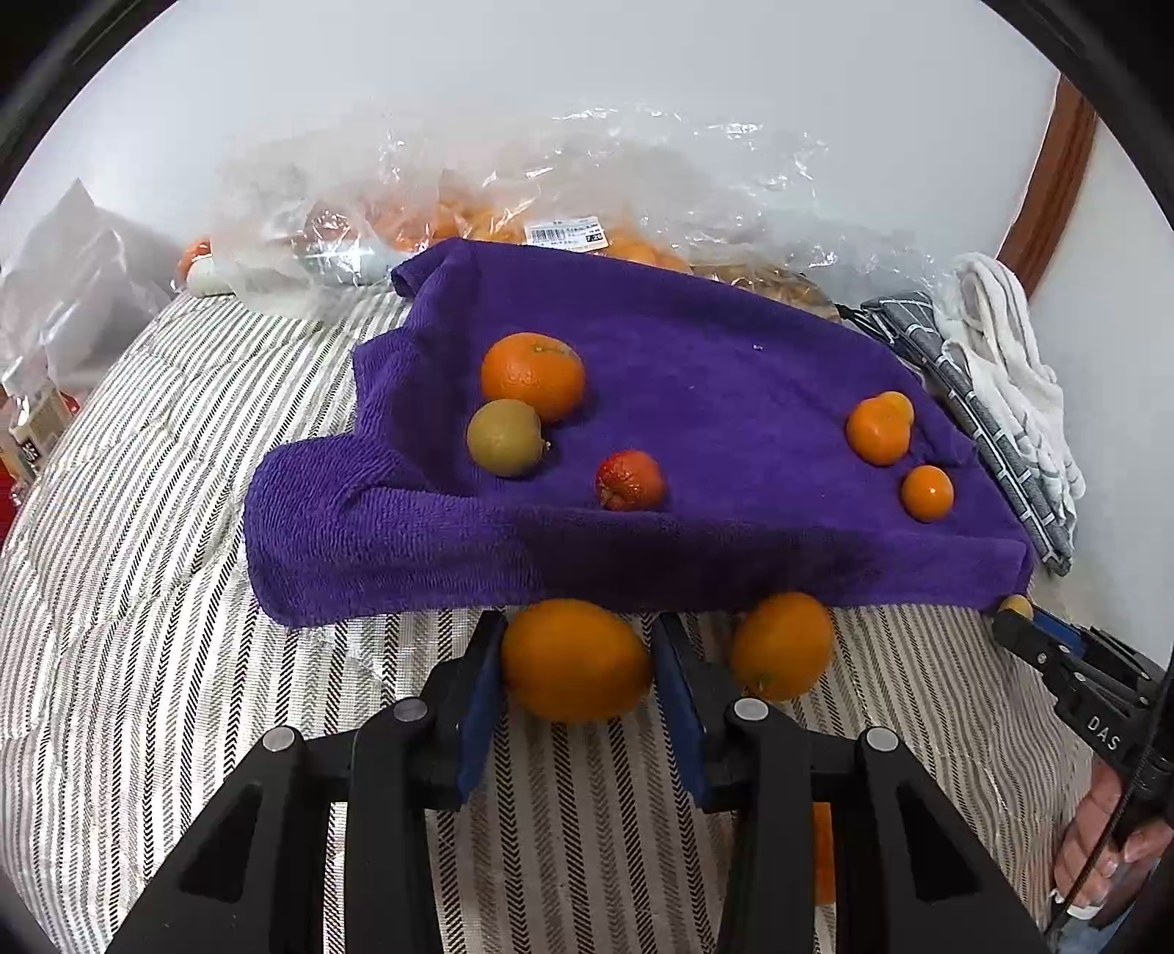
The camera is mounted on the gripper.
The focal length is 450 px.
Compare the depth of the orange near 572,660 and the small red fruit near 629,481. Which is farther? the small red fruit
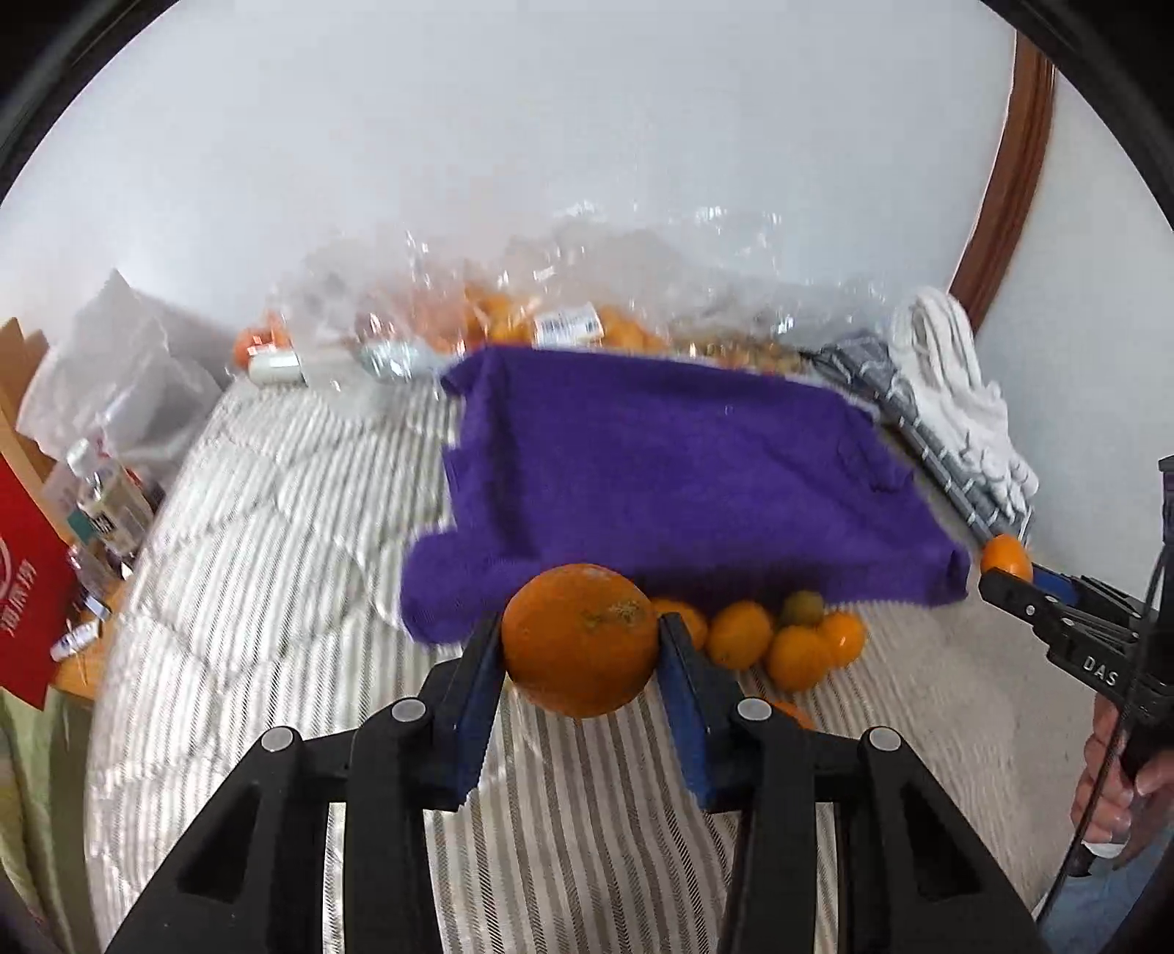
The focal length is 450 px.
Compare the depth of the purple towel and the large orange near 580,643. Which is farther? the purple towel
